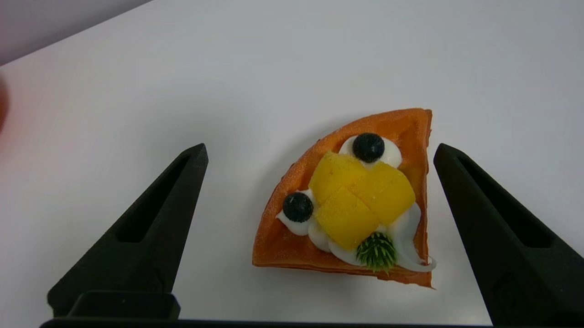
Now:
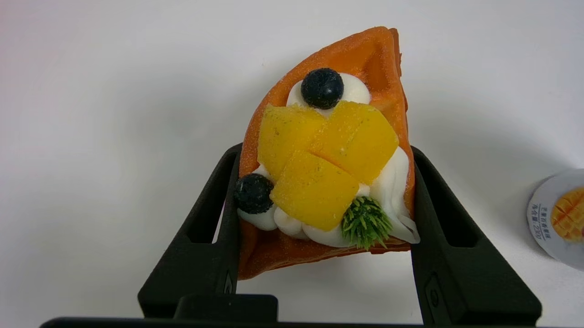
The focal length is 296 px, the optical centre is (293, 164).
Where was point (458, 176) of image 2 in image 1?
hidden
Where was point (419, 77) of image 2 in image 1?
hidden
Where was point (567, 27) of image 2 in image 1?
out of view
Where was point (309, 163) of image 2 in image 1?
moved
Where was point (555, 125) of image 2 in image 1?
out of view
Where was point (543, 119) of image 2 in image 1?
out of view
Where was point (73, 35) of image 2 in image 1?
[115, 128]
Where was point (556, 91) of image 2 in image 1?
out of view
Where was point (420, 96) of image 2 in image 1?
hidden
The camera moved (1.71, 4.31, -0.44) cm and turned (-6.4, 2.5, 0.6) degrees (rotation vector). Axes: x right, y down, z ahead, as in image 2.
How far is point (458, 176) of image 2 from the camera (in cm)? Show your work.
Same point in image 1: hidden, so can't triangulate
Estimated depth ≈ 16.9 cm
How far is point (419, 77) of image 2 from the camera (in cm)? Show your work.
Same point in image 1: hidden, so can't triangulate
Estimated depth ≈ 17.8 cm
